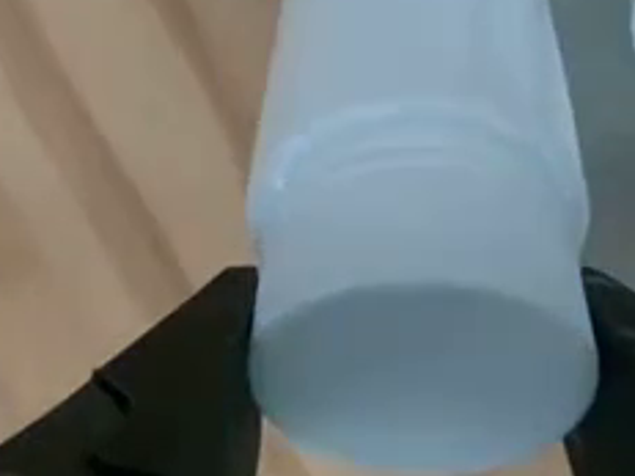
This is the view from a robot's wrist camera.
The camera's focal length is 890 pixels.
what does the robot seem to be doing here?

it looks like it's gripping or about to grip a whitish plastic container.

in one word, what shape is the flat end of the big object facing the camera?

round

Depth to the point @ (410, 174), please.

3.4 in

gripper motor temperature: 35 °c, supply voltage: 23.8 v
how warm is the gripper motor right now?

the gripper motor is at 35 °c.

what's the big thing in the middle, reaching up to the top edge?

a whitish plastic bottle or cup

